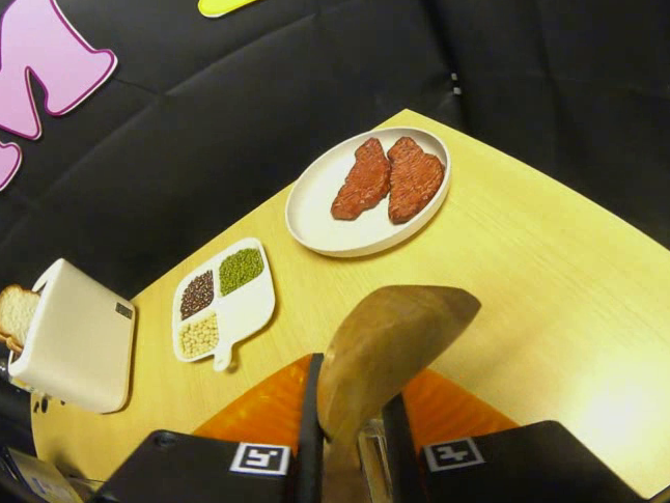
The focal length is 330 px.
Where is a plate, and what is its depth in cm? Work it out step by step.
Position in the image: (372, 226)
Opposite edges: (290, 233), (448, 154)
Apparent span = sqrt((448 - 290)^2 + (233 - 154)^2) = 177 px
Real span ≈ 19.8 cm
Depth = focal length * real span / apparent span = 330 * 19.8 / 177 = 36.9 cm
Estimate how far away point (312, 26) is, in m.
0.531
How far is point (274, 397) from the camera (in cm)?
10.2
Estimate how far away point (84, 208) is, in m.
0.463
